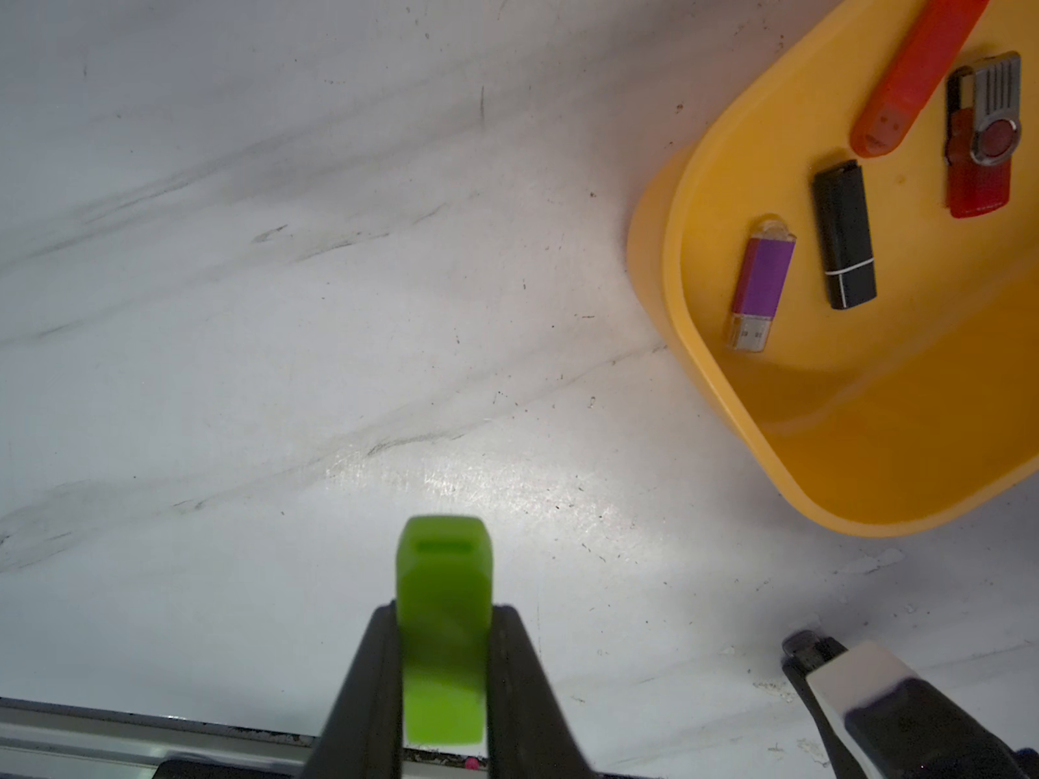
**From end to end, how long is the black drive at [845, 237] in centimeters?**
5.7 cm.

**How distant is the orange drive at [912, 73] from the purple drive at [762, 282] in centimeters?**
8.7 cm.

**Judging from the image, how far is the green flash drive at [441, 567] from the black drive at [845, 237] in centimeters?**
21.7 cm.

